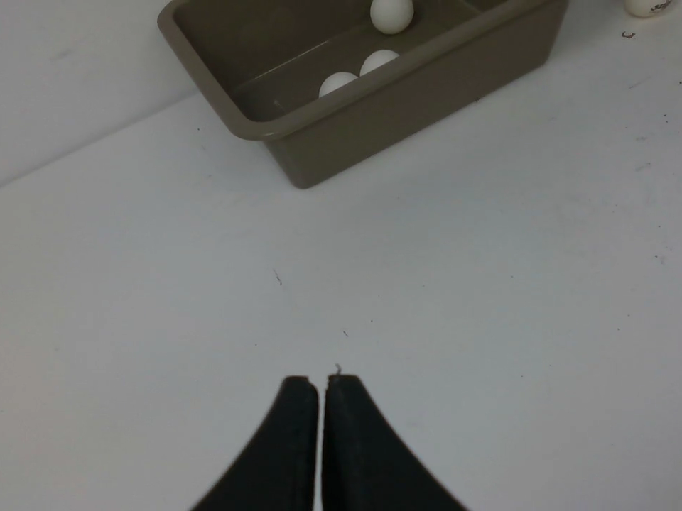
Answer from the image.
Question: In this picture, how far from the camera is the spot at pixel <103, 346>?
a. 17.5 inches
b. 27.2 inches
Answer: a

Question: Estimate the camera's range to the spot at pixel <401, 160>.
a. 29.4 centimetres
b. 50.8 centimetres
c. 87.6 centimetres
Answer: b

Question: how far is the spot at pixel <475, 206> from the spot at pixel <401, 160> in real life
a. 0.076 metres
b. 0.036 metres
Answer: a

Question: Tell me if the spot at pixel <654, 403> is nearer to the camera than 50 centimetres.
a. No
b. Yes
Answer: b

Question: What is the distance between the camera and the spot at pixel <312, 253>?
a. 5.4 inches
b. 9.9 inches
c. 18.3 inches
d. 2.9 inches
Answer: c

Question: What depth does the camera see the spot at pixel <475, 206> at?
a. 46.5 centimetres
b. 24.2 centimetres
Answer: a

